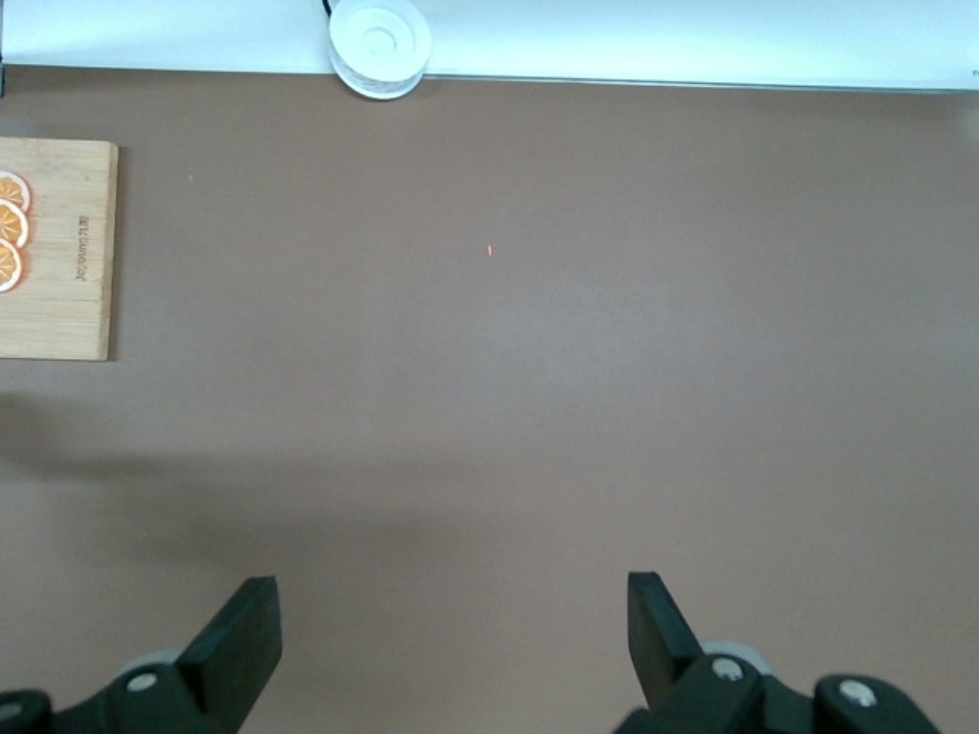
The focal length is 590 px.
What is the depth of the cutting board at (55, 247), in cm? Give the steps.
Actual size ~ 23.3 cm
Opposite edges: (52, 358), (59, 141)
Size in the image = sqrt((59 - 52)**2 + (358 - 141)**2) = 217 px
Depth = focal length * actual size / size in the image = 590 * 23.3 / 217 = 63.4 cm
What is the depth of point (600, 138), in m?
0.654
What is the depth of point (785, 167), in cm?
65.6
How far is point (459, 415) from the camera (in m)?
0.646
